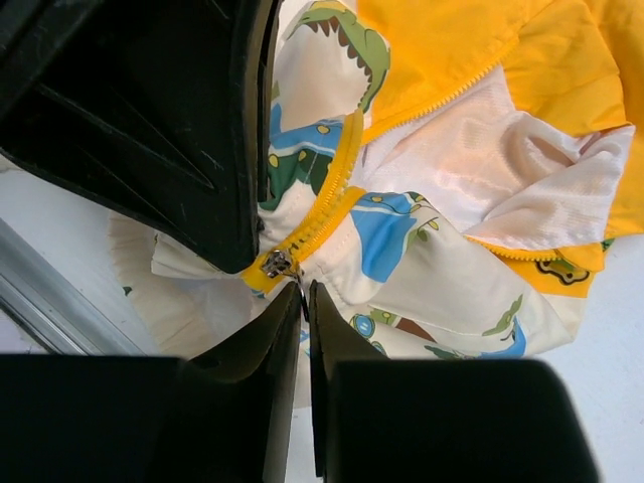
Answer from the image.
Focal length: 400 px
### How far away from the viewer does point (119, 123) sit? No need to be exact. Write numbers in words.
Nine centimetres

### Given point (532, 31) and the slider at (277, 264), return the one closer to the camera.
The slider at (277, 264)

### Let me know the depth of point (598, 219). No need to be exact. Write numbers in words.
Twenty-six centimetres

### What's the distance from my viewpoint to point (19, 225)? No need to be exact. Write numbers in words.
Twenty-six centimetres

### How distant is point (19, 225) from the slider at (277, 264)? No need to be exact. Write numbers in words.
Twenty-two centimetres

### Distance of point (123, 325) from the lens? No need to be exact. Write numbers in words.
Twenty-seven centimetres

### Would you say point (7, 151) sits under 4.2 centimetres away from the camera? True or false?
False

